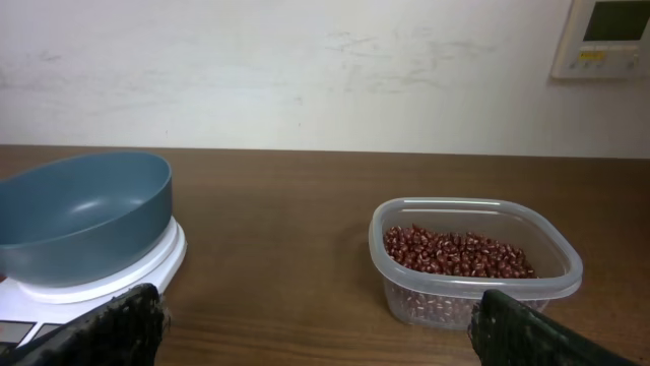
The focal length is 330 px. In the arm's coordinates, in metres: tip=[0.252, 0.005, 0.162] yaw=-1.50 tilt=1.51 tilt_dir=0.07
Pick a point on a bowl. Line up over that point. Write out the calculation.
Bowl: pixel (82, 207)
Where the gripper would land: below the picture
Error right in the picture ≈ -0.275 m
Error up in the picture ≈ 0.245 m
Picture right, in the arm's axes = (cos(yaw), sin(yaw)) = (cos(-1.50), sin(-1.50)) = (0.071, -0.997)
Picture up, in the arm's axes = (-sin(yaw), cos(yaw)) = (0.997, 0.071)
Move = error right × picture right + error up × picture up = -0.275 × (0.071, -0.997) + 0.245 × (0.997, 0.071) = (0.225, 0.292) m
New position = tip + move = (0.252, 0.005) + (0.225, 0.292) = (0.477, 0.297) m
Length of the move = √(0.225² + 0.292²) = 0.369 m
Lined up to begin with (within 0.02 m)? 0.369 ≥ 0.02, so no
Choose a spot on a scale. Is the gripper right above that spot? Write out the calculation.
Scale: pixel (152, 266)
Where the gripper would land: below the picture
Error right in the picture ≈ -0.165 m
Error up in the picture ≈ 0.170 m
Picture right, in the arm's axes = (cos(yaw), sin(yaw)) = (cos(-1.50), sin(-1.50)) = (0.071, -0.997)
Picture up, in the arm's axes = (-sin(yaw), cos(yaw)) = (0.997, 0.071)
Move = error right × picture right + error up × picture up = -0.165 × (0.071, -0.997) + 0.170 × (0.997, 0.071) = (0.158, 0.177) m
New position = tip + move = (0.252, 0.005) + (0.158, 0.177) = (0.410, 0.182) m
Length of the move = √(0.158² + 0.177²) = 0.237 m
Lined up (within 0.02 m)? 0.237 ≥ 0.02, so no
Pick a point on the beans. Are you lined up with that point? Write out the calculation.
Beans: pixel (458, 253)
Where the gripper would land: below the picture
Error right in the picture ≈ 0.123 m
Error up in the picture ≈ 0.172 m
Picture right, in the arm's axes = (cos(yaw), sin(yaw)) = (cos(-1.50), sin(-1.50)) = (0.071, -0.997)
Picture up, in the arm's axes = (-sin(yaw), cos(yaw)) = (0.997, 0.071)
Move = error right × picture right + error up × picture up = 0.123 × (0.071, -0.997) + 0.172 × (0.997, 0.071) = (0.180, -0.110) m
New position = tip + move = (0.252, 0.005) + (0.180, -0.110) = (0.432, -0.105) m
Length of the move = √(0.180² + (-0.110)²) = 0.211 m
Lined up (within 0.02 m)? 0.211 ≥ 0.02, so no
